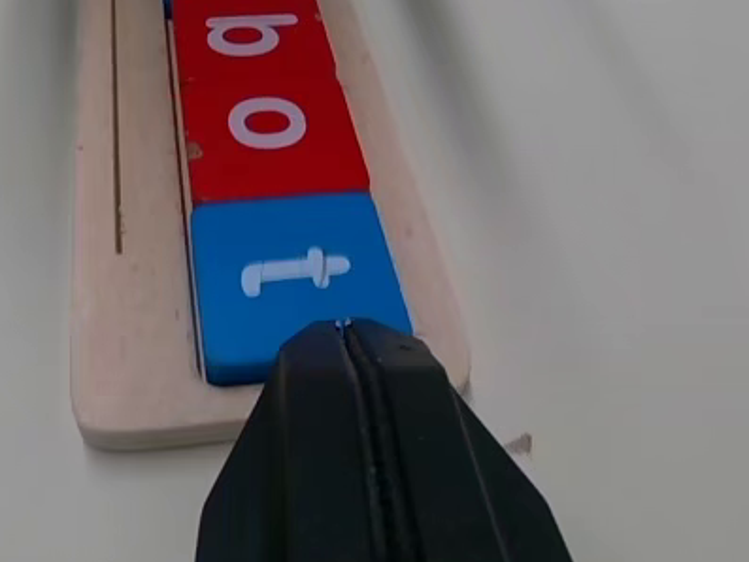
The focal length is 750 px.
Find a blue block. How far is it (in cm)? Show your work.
Pixel: (265, 251)
Endpoints: (199, 296), (396, 276)
Size in pixels = sqrt((396 - 199)**2 + (296 - 276)**2) = 198 px
True size ~ 3.1 cm
Depth = focal length * true size / size in pixels = 750 * 3.1 / 198 = 11.7 cm
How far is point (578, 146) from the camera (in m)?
0.157
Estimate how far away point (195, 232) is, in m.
0.121
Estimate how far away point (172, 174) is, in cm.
13.9
